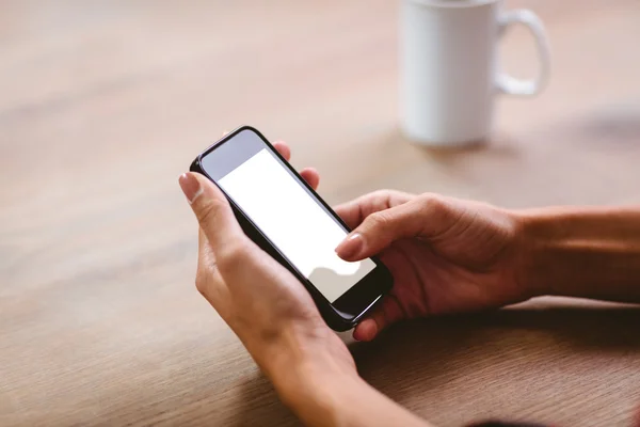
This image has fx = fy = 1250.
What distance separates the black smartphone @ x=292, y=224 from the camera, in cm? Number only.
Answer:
65.3
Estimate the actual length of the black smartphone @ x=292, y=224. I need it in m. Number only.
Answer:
0.118
